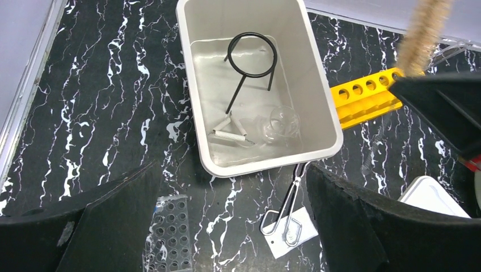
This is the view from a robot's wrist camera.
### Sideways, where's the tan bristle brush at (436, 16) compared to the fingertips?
15.9 cm to the right, roughly.

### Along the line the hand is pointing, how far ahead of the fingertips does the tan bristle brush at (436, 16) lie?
11.2 cm.

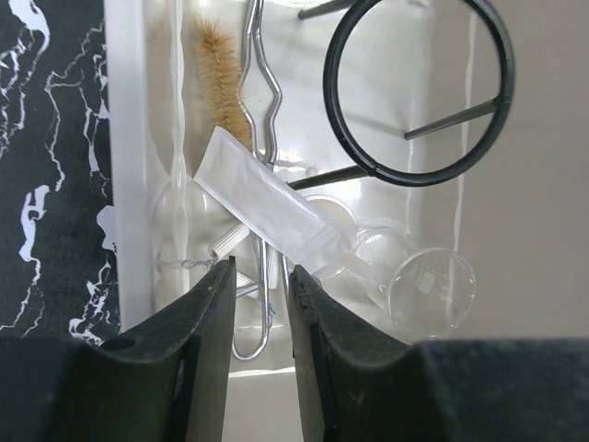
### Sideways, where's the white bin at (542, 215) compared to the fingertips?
14.5 cm to the right, roughly.

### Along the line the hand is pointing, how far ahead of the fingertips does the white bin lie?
5.2 cm.

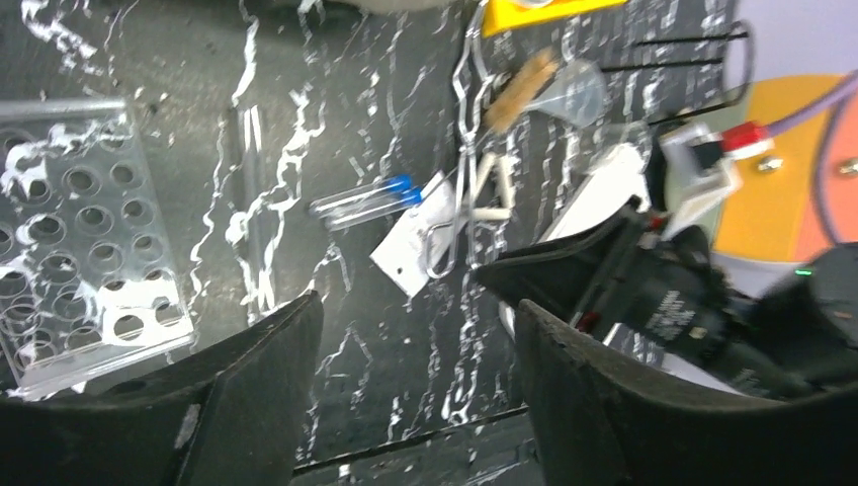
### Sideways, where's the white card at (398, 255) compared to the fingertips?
1.7 cm to the left, roughly.

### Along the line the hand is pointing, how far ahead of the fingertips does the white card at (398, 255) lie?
14.6 cm.

